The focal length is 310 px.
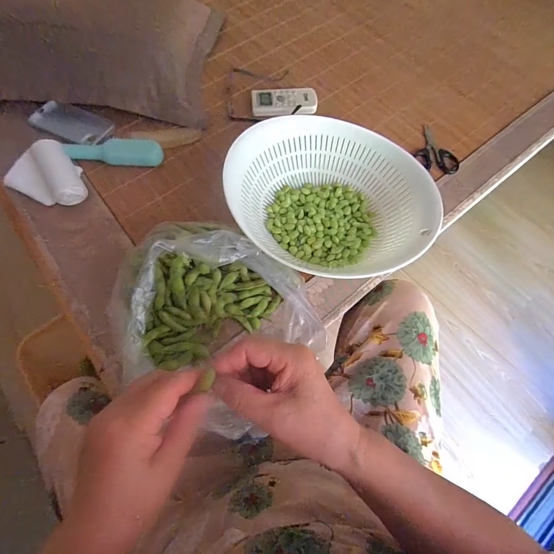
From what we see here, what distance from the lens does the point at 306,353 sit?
245mm

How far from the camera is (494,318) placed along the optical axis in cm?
91.0

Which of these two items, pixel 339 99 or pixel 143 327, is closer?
pixel 143 327

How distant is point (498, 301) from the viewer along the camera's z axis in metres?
0.913

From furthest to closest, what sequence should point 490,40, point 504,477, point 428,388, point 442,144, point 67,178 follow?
point 504,477 → point 490,40 → point 442,144 → point 67,178 → point 428,388

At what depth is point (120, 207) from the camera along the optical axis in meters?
0.509

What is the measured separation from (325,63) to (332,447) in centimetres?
72.1

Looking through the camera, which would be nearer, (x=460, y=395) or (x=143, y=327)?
(x=143, y=327)

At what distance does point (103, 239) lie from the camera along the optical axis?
48.5 cm

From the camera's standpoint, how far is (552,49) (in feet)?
2.215

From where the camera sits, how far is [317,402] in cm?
23.3

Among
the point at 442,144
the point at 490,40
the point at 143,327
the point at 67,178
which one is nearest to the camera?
the point at 143,327

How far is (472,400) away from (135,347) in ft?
2.945

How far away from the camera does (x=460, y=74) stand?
2.150ft

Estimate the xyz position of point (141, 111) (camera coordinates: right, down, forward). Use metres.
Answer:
(-0.254, -0.310, 0.578)

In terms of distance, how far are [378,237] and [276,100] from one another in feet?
1.102

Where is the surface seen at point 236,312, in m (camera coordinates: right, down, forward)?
(-0.055, 0.048, 0.414)

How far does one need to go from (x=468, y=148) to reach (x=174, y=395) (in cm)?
61.5

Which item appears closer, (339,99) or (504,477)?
(339,99)

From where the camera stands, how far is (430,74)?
0.656 meters

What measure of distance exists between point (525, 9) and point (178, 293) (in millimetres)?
992

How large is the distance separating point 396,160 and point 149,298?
38.8cm

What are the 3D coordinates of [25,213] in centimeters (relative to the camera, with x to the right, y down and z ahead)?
(-40.4, -10.1, 49.6)
